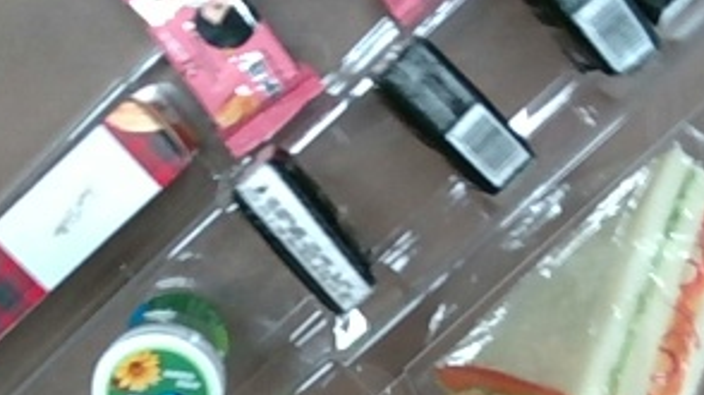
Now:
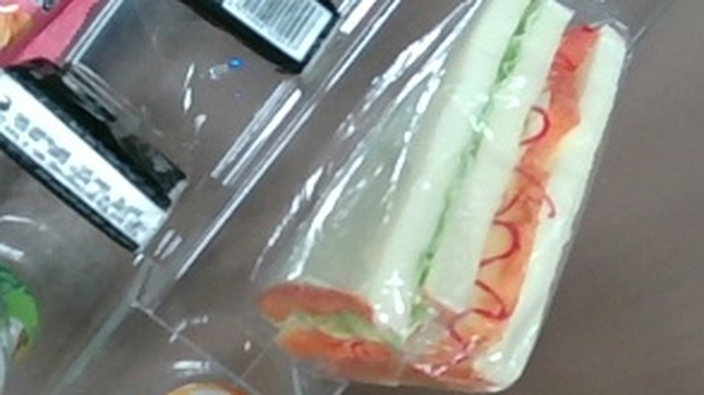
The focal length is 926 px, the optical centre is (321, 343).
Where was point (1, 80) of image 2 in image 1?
[261, 169]
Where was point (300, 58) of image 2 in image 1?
[498, 184]
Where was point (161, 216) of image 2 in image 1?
[367, 291]
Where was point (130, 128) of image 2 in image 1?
[343, 212]
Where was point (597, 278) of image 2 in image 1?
hidden
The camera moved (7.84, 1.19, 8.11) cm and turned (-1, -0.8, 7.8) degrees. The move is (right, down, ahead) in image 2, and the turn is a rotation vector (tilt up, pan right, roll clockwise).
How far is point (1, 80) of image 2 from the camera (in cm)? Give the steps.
Match in image 1: (261, 169)
Lens distortion: small
Without the rotation = (261, 169) rotated by (1, 0.8, -7.8) degrees = (250, 161)
Disparity in x = 250 − 1 = 249 px
Pixels from centre = 250 − 321 = -71 px
Depth = (focal length × move right − pixels from centre × move ahead) / disparity = (926 × 7.84 − (-71) × 8.11) / 249 = (7259.84 − (-575.81)) / 249 = 7835.65 / 249 = 31.5 cm
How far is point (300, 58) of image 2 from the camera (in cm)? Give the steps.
Match in image 1: (498, 184)
Lens distortion: small
Without the rotation = (498, 184) rotated by (1, 0.8, -7.8) degrees = (488, 143)
Disparity in x = 488 − 300 = 188 px
Pixels from centre = 488 − 321 = 167 px
Depth = (focal length × move right − pixels from centre × move ahead) / disparity = (926 × 7.84 − 167 × 8.11) / 188 = (7259.84 − 1354.37) / 188 = 5905.47 / 188 = 31.4 cm
